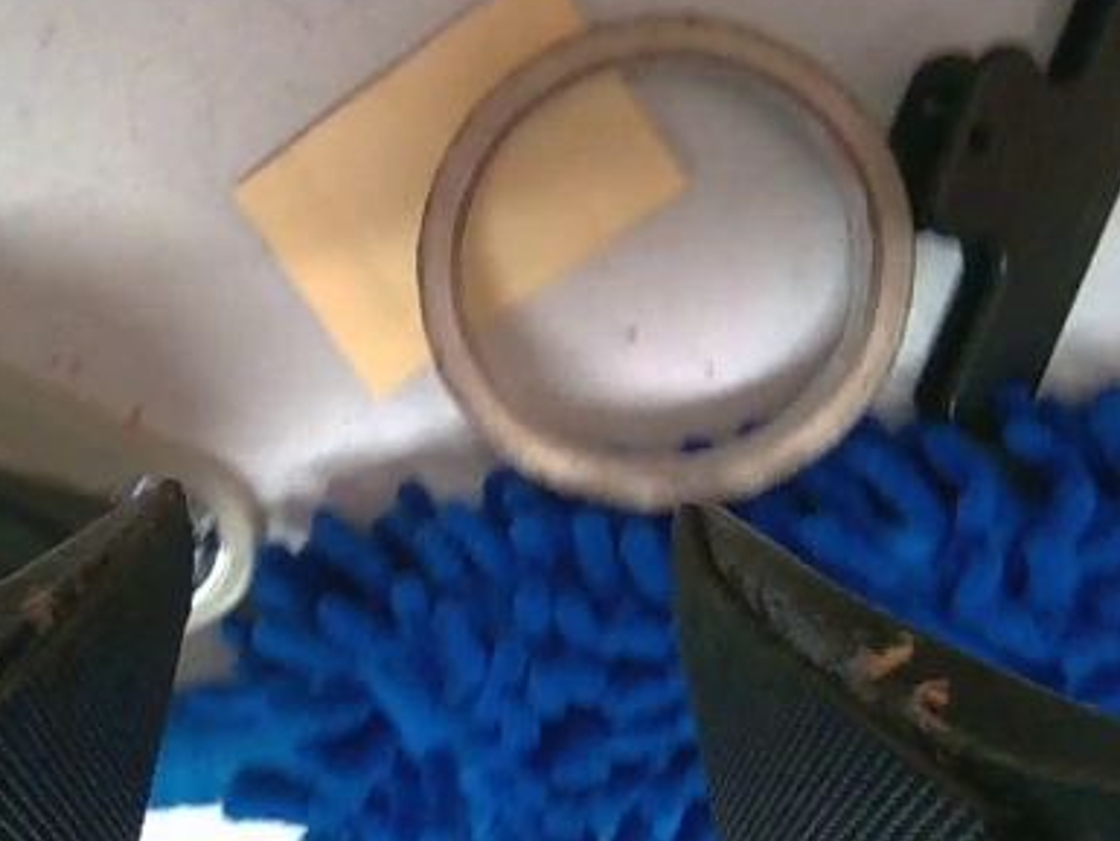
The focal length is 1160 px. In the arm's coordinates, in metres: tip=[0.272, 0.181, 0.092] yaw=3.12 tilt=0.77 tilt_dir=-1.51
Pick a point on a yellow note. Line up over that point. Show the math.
Yellow note: pixel (394, 234)
Going straight down, the gripper lands at: (472, 431)
Gap right in the picture ≈ -0.016 m
Gap up in the picture ≈ 0.040 m
Picture right, in the arm's axes = (cos(yaw), sin(yaw)) = (cos(3.12), sin(3.12)) = (-1.000, 0.022)
Picture up, in the arm's axes = (-sin(yaw), cos(yaw)) = (-0.022, -1.000)
Move = gap right × picture right + gap up × picture up = -0.016 × (-1.000, 0.022) + 0.040 × (-0.022, -1.000) = (0.015, -0.040) m
Goal = tip + move = (0.272, 0.181) + (0.015, -0.040) = (0.287, 0.141) m
Length of the move = √(0.015² + (-0.040)²) = 0.043 m
Lined up before the move (within 0.02 m)? 0.043 ≥ 0.02, so no
